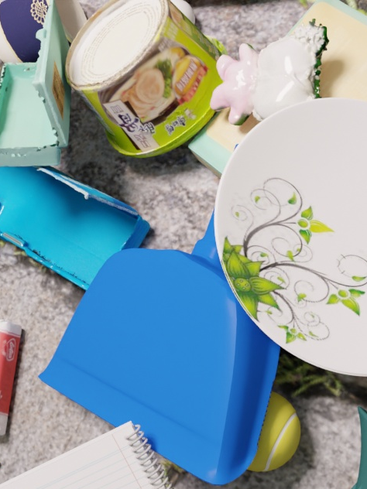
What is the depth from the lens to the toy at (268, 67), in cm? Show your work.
Edge pixels: (211, 96), (321, 58)
Real span parallel to the image plane ≈ 10.1 cm
Span in pixels = √((321 − 211)² + (96 − 58)²) = 116 px
Focal length ≈ 710 px
Distance = focal length × real span ÷ span in pixels = 710 × 10.1 ÷ 116 = 61.8 cm
